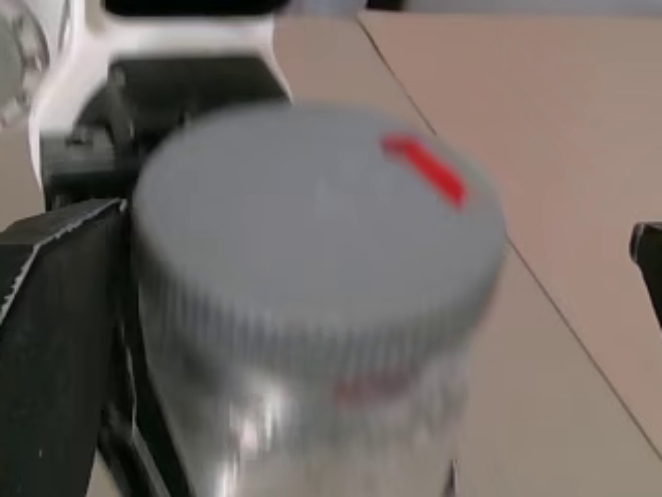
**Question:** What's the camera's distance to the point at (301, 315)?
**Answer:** around 8.2 centimetres

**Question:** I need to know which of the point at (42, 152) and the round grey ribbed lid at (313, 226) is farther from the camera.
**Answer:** the point at (42, 152)

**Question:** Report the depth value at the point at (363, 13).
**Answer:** around 71.3 centimetres

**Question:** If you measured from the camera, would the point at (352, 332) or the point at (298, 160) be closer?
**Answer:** the point at (352, 332)

